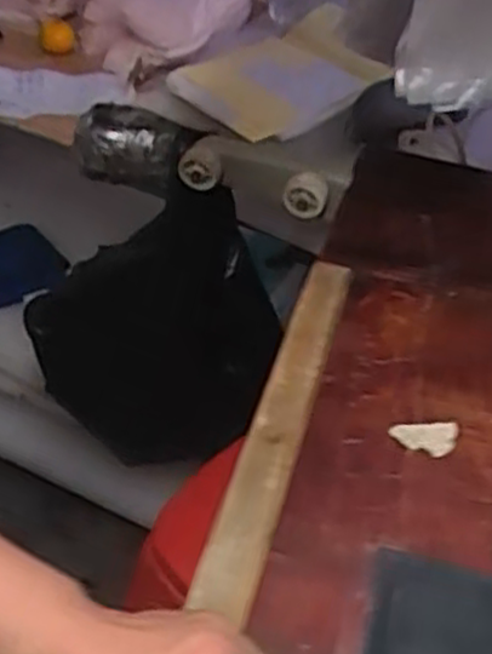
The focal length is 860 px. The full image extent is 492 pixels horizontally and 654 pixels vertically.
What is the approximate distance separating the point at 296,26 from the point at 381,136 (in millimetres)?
295

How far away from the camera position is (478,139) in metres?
1.10

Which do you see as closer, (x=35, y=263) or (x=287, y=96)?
(x=287, y=96)

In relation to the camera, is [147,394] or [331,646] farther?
[147,394]

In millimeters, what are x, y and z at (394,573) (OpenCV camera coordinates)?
(85, 140, 501)

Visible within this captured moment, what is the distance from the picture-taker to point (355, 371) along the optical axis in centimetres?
63.3

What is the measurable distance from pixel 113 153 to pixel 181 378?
36.2 centimetres

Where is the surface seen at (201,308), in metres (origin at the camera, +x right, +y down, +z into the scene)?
(-0.052, -0.023, 1.039)

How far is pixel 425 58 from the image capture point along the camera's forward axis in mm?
580

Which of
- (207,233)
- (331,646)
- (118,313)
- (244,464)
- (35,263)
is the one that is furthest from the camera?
(35,263)

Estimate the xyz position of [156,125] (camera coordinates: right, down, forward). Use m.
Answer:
(-0.088, -0.199, 0.849)

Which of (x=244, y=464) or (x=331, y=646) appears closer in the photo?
(x=331, y=646)

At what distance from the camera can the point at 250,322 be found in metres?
1.04

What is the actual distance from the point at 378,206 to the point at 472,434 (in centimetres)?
25.3

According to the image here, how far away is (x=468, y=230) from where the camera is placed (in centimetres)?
74.9

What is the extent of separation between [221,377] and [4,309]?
0.50m

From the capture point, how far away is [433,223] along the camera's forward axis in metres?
0.75

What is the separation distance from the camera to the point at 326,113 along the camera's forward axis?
1.13 meters

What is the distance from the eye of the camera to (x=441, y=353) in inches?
25.64

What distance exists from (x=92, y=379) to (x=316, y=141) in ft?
1.40

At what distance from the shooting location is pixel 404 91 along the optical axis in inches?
23.29

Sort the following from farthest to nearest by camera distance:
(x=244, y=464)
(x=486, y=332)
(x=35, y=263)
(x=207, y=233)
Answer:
(x=35, y=263), (x=207, y=233), (x=486, y=332), (x=244, y=464)

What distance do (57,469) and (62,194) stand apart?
46.3cm
